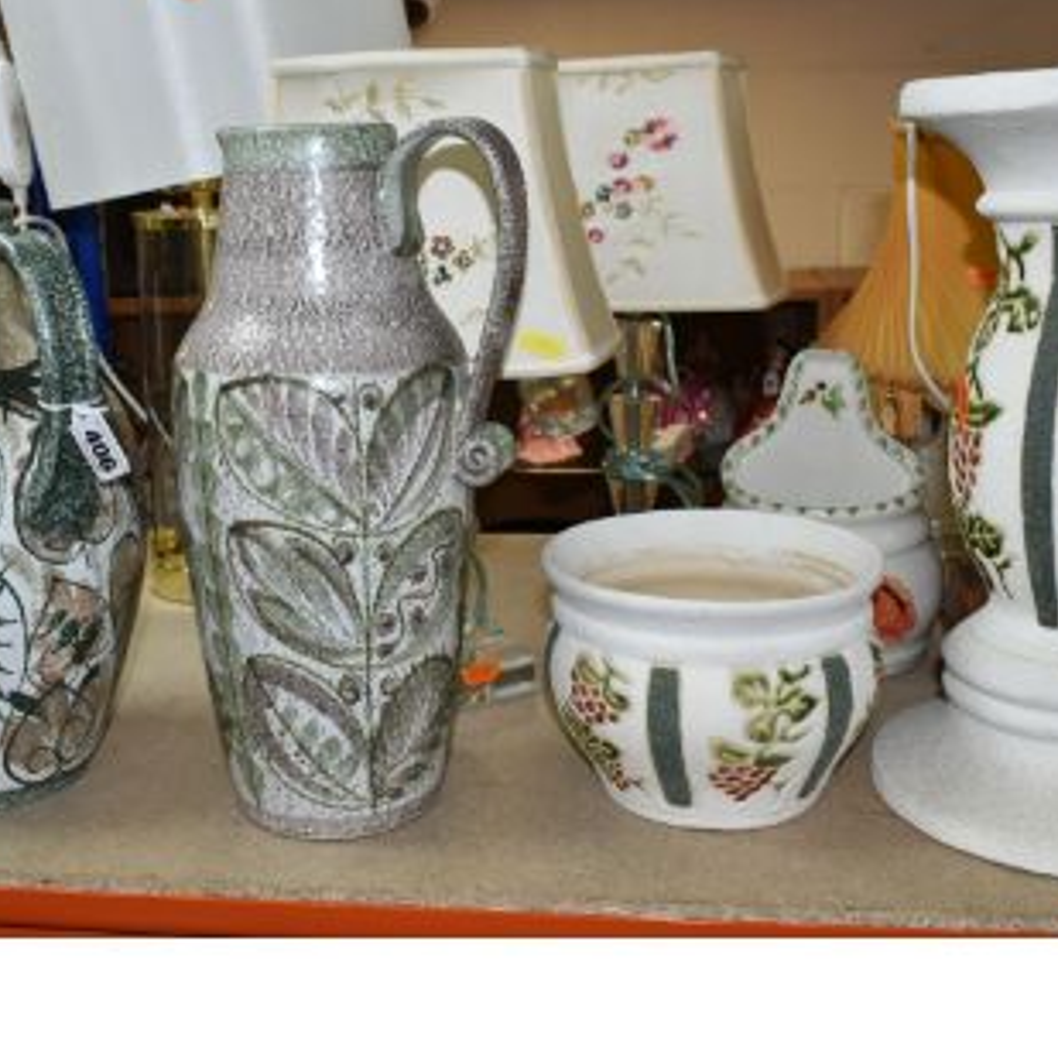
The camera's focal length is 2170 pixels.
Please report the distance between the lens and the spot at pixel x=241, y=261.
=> 998 mm
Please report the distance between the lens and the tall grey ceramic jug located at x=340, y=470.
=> 973 mm
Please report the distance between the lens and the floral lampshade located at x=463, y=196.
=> 1088 mm
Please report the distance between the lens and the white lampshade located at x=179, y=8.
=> 1115 mm
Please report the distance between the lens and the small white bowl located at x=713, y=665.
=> 974 mm
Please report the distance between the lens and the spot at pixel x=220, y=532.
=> 994 mm
